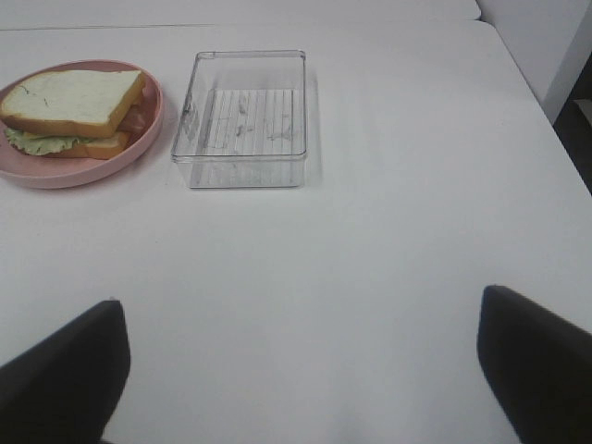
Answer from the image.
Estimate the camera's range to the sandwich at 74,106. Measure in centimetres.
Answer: 50.5 cm
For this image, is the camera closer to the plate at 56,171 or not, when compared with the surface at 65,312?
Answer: no
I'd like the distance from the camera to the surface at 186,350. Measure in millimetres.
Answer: 364 mm
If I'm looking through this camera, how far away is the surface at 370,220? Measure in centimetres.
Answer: 44.5 cm
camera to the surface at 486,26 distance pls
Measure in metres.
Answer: 0.670 m
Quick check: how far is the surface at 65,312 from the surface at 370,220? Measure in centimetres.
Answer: 28.0 cm
